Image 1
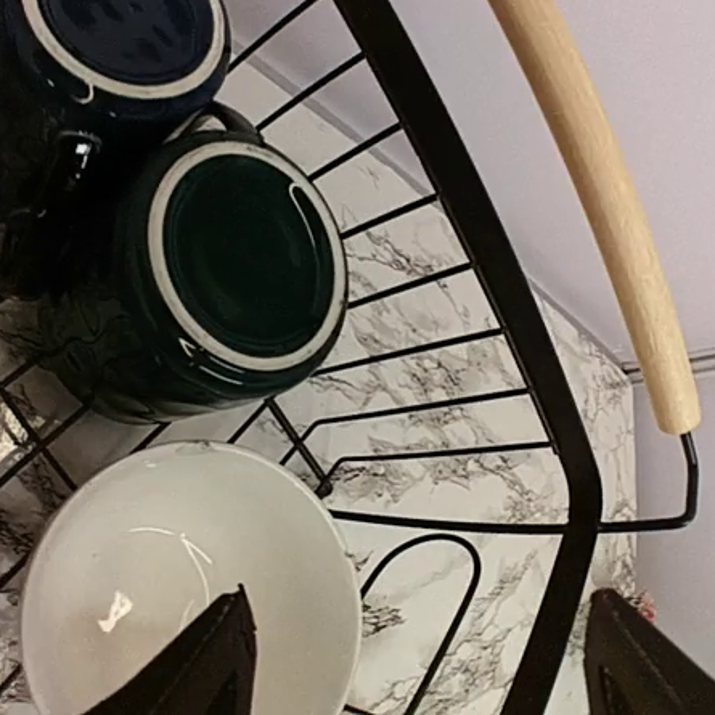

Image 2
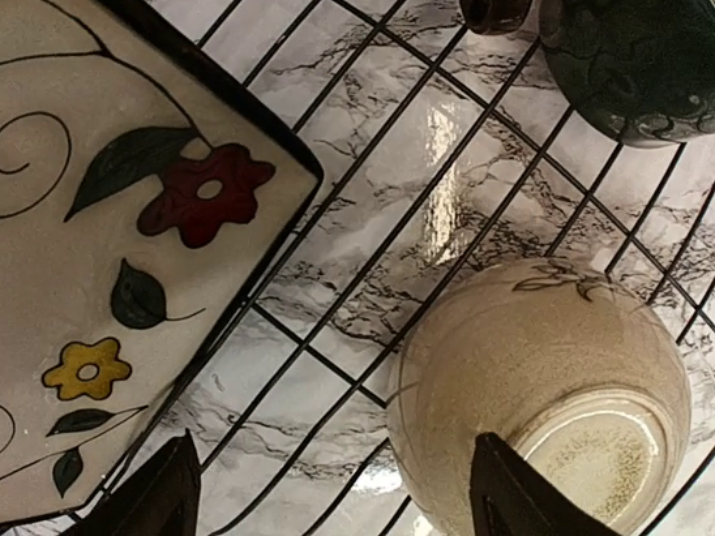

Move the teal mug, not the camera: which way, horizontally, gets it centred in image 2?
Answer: left
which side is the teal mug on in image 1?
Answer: left
